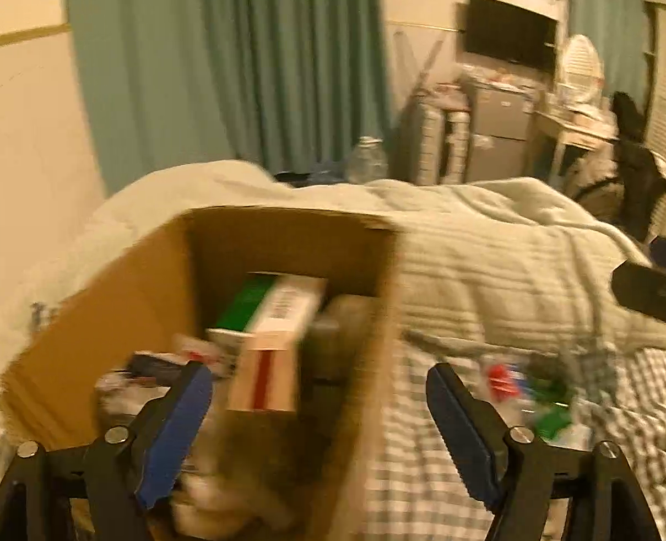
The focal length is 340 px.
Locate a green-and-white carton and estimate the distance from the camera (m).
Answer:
(271, 308), 0.284 m

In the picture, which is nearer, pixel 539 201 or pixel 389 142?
pixel 539 201

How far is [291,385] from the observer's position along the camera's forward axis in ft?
0.633

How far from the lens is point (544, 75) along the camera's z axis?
1.710 m

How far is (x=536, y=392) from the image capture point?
0.329m

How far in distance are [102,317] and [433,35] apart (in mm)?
2258

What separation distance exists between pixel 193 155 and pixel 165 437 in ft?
4.687

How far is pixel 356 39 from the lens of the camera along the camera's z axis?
173.3 centimetres

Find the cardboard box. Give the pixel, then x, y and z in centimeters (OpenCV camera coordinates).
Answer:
(122, 308), at (-18.1, 3.2, 25.1)

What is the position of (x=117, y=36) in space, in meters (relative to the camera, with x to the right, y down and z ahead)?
(-0.609, -0.680, 0.650)

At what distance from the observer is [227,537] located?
17.8 cm

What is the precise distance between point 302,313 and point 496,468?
0.744 feet

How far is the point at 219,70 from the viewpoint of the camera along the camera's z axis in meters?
1.451

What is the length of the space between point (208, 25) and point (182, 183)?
123.8 cm

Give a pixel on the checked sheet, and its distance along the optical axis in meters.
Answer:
[403, 495], 0.225 meters

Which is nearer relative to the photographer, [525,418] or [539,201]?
[525,418]

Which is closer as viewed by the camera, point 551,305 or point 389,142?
point 551,305

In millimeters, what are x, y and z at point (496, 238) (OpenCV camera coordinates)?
(216, -43, 409)

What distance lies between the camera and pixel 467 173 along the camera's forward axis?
6.089 feet

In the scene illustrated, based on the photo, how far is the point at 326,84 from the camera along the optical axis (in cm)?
193.8
